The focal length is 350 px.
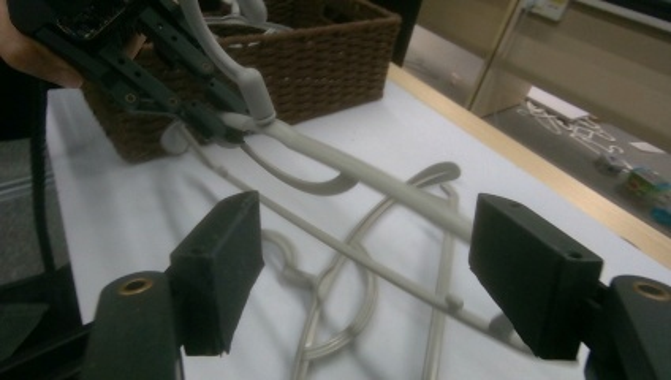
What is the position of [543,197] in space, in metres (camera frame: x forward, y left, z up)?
(0.424, -0.258, -0.009)

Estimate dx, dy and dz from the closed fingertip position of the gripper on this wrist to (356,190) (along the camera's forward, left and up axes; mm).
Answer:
(274, -16, 6)

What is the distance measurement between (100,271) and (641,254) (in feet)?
1.740

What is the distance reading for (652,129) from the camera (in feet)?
4.146

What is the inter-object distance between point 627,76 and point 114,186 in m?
1.643

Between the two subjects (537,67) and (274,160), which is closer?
(274,160)

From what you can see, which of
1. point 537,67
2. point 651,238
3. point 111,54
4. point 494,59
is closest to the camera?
point 111,54

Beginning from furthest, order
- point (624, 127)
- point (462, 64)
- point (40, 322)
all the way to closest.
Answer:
point (462, 64)
point (624, 127)
point (40, 322)

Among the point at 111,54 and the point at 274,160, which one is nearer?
the point at 111,54

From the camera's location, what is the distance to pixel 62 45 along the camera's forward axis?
18.9cm

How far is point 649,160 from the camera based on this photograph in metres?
1.771

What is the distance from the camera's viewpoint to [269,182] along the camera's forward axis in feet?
1.229

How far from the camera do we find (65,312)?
31.5 cm

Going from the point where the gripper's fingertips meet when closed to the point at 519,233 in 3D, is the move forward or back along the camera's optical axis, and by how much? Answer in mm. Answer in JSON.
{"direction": "back", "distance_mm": 35}

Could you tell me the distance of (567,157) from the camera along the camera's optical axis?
171.5 cm

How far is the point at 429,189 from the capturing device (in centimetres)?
40.2

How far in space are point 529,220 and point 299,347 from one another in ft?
0.685

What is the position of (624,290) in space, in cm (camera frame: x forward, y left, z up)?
(6.0, -5.1, -1.8)

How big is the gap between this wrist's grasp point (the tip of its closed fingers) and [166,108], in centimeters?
16.1

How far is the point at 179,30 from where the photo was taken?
22.7cm

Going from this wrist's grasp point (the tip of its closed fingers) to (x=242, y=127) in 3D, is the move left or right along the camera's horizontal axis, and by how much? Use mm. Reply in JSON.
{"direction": "left", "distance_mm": 70}

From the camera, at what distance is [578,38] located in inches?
52.11

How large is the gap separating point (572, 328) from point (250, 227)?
75 mm

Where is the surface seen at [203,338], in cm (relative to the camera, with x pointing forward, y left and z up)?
(7.0, 2.7, -3.0)

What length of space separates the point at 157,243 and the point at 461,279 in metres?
0.275

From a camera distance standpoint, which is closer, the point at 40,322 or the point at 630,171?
the point at 40,322

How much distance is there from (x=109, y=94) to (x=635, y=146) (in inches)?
96.87
